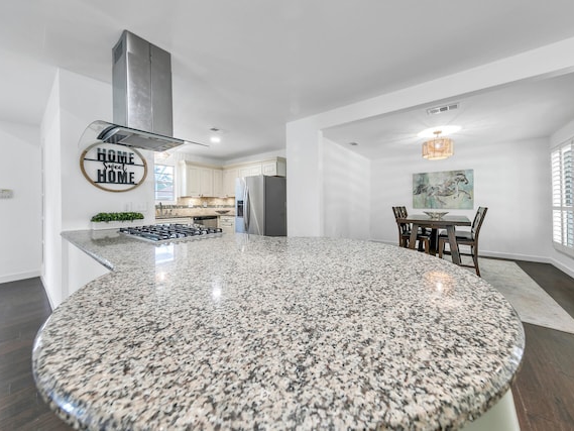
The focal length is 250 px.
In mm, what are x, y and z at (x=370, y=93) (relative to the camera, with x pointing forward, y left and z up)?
(2684, -921, 1331)

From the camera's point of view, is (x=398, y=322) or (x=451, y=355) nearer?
(x=451, y=355)

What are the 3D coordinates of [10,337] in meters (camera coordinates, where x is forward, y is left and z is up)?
(2.12, 2.25, -1.00)

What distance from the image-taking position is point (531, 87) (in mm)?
2449

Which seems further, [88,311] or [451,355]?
[88,311]

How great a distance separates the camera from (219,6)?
1558mm

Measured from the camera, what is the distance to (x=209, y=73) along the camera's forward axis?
2.30 meters

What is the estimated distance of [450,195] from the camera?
16.8 feet

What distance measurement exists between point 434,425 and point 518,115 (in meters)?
4.41

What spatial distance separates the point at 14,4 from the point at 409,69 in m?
2.80

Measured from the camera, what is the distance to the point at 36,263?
3799mm

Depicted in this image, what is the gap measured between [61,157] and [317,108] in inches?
102

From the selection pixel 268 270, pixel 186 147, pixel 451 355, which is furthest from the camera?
pixel 186 147

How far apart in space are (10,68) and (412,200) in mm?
6314

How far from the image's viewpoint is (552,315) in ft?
7.31

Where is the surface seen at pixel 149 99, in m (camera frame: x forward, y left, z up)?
(1.92, 1.03, 0.87)

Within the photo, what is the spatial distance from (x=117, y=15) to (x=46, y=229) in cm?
268

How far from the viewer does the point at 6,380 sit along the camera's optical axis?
1.61 metres

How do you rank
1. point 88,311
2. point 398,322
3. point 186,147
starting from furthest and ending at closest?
point 186,147, point 88,311, point 398,322

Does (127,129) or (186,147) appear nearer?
(127,129)

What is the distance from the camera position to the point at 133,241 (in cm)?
155

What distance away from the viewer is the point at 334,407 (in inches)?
10.6

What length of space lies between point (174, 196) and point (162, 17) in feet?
14.0
